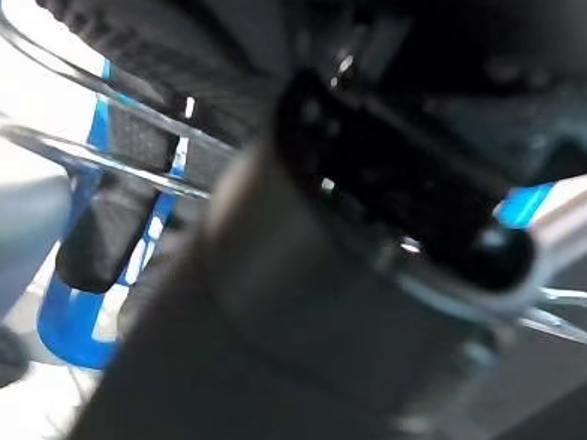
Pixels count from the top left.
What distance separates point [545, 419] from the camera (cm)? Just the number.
41.5
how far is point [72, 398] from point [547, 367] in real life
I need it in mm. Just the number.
492
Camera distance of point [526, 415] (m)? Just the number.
0.413
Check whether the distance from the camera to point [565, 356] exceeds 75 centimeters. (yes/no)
no
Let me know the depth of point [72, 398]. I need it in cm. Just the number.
47.3
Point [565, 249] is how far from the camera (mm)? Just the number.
404
